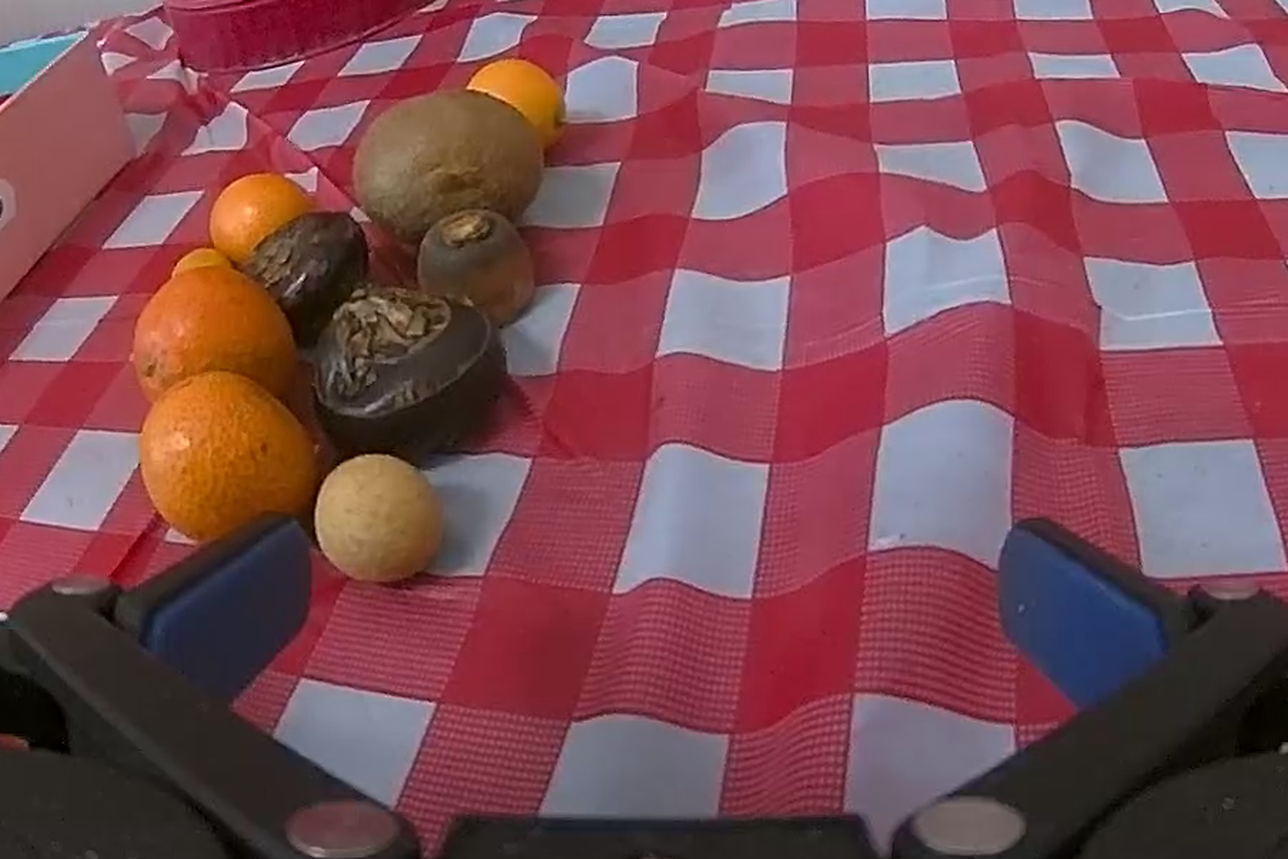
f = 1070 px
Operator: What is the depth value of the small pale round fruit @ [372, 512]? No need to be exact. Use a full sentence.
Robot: The depth at the small pale round fruit @ [372, 512] is 0.21 m.
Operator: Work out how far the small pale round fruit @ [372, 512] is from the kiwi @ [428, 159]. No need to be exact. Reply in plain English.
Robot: Straight-line distance, the small pale round fruit @ [372, 512] to the kiwi @ [428, 159]: 0.11 m.
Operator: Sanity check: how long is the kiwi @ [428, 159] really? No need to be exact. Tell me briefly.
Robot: The longest side of the kiwi @ [428, 159] is approximately 0.06 m.
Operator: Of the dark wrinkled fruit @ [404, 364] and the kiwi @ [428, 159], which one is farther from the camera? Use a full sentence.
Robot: In this photo, of the kiwi @ [428, 159] and the dark wrinkled fruit @ [404, 364], the more distant one is the kiwi.
